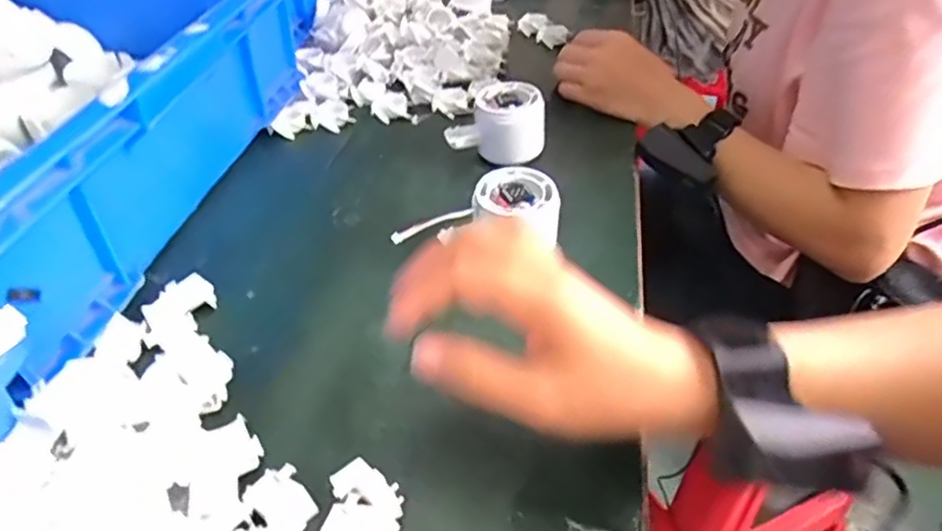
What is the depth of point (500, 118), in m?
0.511
